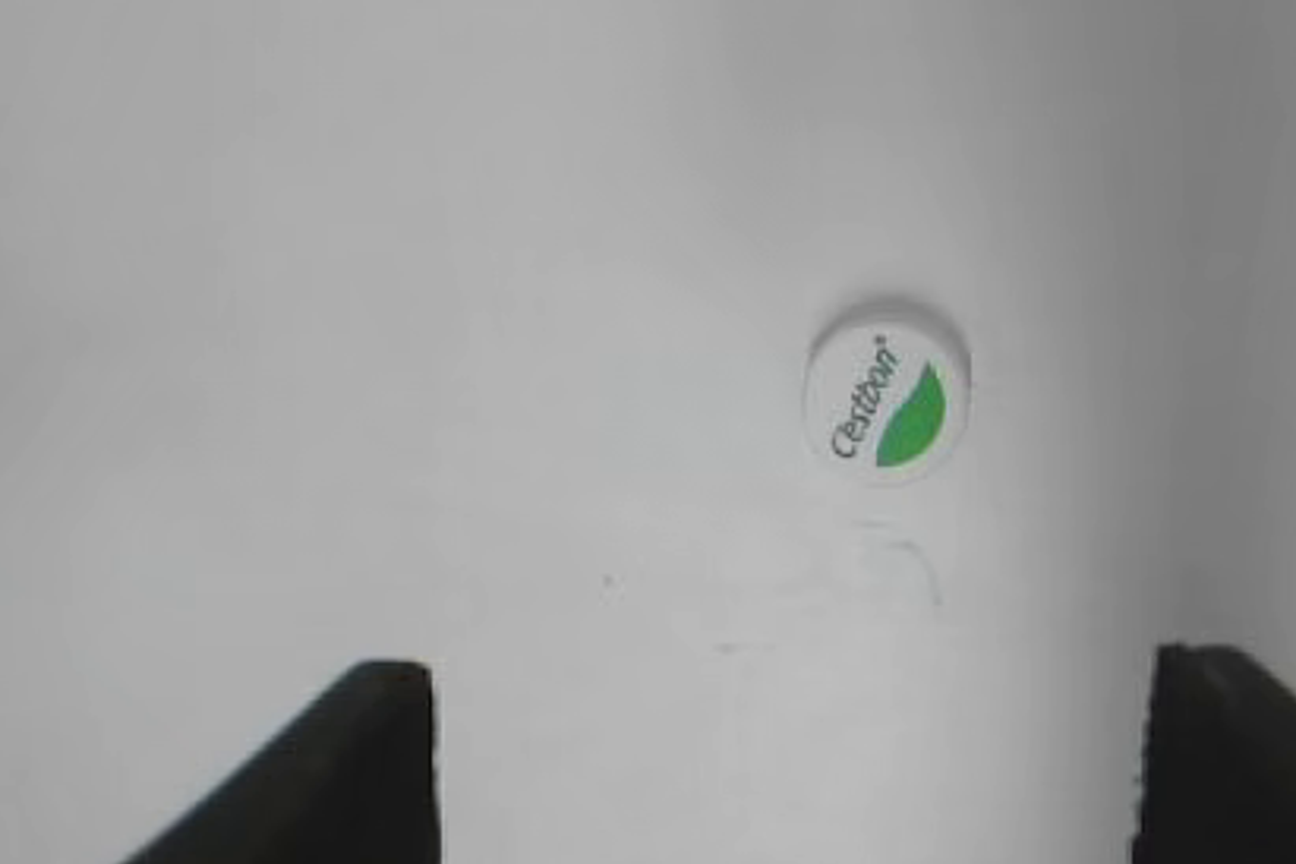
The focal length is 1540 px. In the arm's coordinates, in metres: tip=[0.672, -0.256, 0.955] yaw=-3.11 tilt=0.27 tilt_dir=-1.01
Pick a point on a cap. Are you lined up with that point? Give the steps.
Cap: at (884, 398)
Going straight down, the gripper lands at: (901, 412)
Gap right in the picture ≈ -0.004 m
Gap up in the picture ≈ 0.003 m
Picture right, in the arm's axes = (cos(yaw), sin(yaw)) = (cos(-3.11), sin(-3.11)) = (-1.000, -0.032)
Picture up, in the arm's axes = (-sin(yaw), cos(yaw)) = (0.032, -1.000)
Move = gap right × picture right + gap up × picture up = -0.004 × (-1.000, -0.032) + 0.003 × (0.032, -1.000) = (0.004, -0.003) m
New position = tip + move = (0.672, -0.256) + (0.004, -0.003) = (0.676, -0.259) m
Length of the move = √(0.004² + (-0.003)²) = 0.005 m
Lined up (within 0.02 m)? 0.005 < 0.02, so yes
